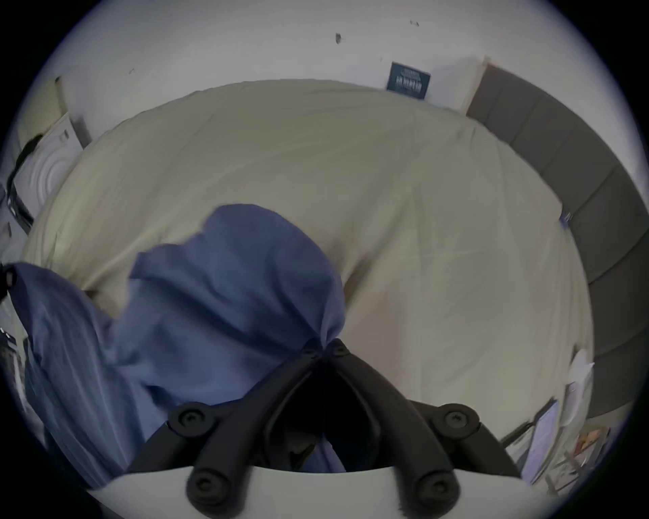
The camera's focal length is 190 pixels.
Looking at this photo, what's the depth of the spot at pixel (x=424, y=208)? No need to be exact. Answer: Roughly 164 millimetres.
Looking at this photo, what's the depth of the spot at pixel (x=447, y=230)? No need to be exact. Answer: Roughly 156 millimetres.
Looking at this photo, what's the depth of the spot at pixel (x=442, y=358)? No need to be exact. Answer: Roughly 106 millimetres.
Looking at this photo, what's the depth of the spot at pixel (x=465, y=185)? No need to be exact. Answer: Roughly 196 millimetres.
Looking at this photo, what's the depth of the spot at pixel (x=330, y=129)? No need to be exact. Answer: Roughly 225 millimetres.
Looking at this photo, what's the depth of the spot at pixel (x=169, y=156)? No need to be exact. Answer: Roughly 187 millimetres.
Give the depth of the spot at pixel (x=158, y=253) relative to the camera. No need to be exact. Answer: I'd say 118 millimetres.
